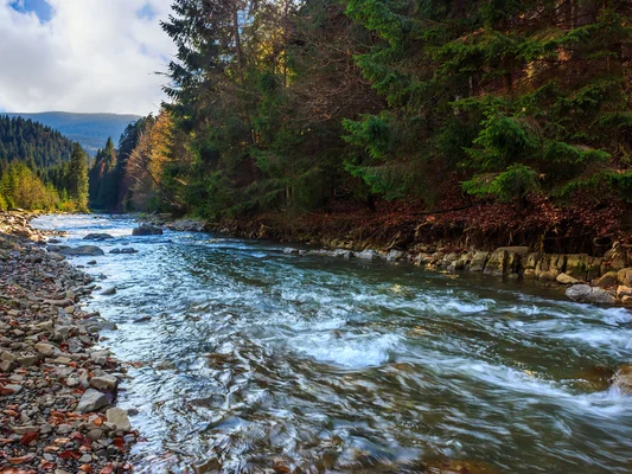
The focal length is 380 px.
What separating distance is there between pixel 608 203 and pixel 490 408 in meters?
8.59

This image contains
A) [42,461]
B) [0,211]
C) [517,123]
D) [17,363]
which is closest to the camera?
[42,461]

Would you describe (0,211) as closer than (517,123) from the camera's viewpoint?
No

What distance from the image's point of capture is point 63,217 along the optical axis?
49.5 metres

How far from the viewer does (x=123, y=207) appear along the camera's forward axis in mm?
73809

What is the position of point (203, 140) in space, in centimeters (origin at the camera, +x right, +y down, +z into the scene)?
(-701, -601, 2357)

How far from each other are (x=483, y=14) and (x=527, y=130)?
13.2 feet

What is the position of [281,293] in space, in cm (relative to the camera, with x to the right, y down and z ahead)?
(-75, 123, 827)

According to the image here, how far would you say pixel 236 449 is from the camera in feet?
9.57

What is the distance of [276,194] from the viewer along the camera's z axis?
19.9m

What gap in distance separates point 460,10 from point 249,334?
1141 centimetres

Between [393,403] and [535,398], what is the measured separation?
59.4 inches

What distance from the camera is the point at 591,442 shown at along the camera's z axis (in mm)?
3185

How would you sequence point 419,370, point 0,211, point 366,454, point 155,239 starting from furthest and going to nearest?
point 0,211 → point 155,239 → point 419,370 → point 366,454

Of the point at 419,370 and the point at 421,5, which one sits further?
the point at 421,5

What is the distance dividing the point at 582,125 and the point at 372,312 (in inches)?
269

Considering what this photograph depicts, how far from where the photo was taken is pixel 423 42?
38.6 feet

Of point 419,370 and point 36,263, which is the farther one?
point 36,263

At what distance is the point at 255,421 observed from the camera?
3319 millimetres

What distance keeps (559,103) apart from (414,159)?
4.29 metres

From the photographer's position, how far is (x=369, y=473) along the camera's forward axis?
272 centimetres

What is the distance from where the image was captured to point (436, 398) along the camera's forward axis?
12.6 ft

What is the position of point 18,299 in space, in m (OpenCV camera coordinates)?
(-4.81, 1.01, 6.11)
